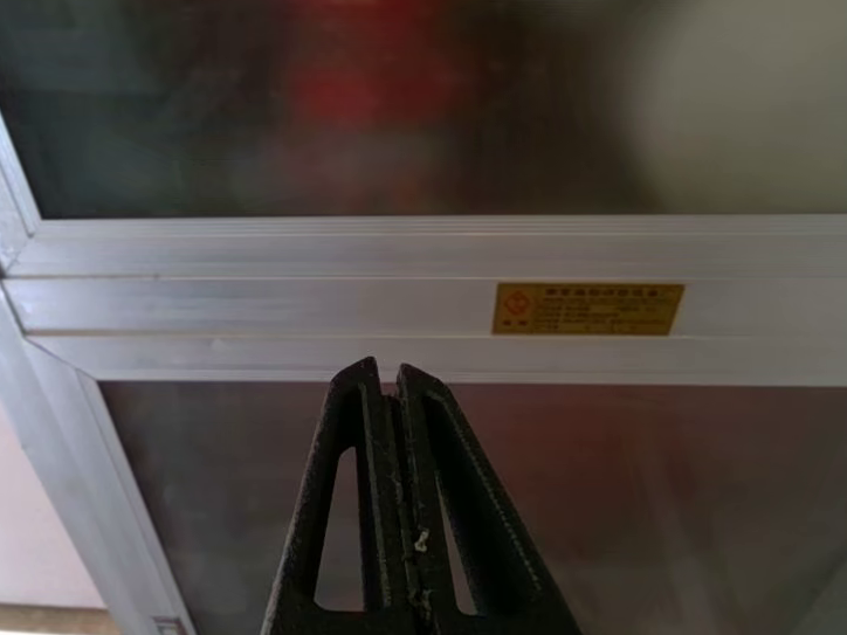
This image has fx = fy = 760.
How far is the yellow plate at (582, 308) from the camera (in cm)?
37.0
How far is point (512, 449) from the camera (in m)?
0.466
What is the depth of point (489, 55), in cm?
30.6
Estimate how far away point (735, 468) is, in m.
0.456
